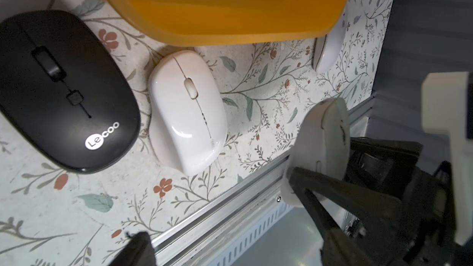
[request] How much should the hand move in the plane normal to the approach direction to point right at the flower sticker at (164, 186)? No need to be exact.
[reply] 6 centimetres to the left, 9 centimetres down
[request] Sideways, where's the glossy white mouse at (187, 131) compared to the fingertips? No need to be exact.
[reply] 4 centimetres to the left
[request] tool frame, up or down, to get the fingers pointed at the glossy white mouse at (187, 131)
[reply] down
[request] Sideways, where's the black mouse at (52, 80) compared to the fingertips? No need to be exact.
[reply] 9 centimetres to the left
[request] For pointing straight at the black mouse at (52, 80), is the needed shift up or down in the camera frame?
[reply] up
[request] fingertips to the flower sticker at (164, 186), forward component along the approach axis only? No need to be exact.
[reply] 11 centimetres
